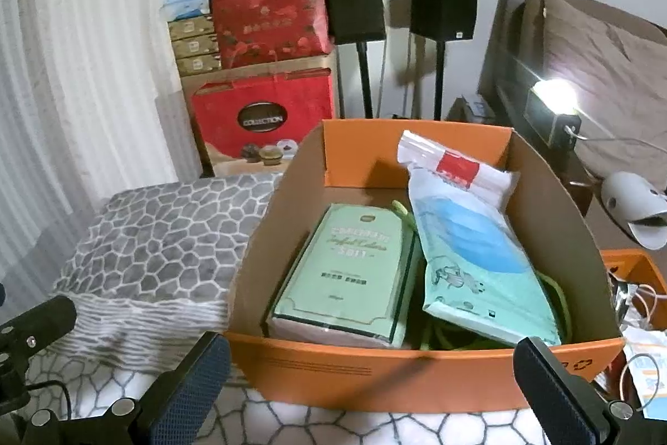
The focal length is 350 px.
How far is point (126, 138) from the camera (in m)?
0.53
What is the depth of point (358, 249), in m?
0.24
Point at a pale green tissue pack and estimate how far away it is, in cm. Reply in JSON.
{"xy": [345, 292], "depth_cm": 21.2}
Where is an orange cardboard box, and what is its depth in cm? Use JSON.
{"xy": [345, 161], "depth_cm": 41.3}
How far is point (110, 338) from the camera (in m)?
0.26
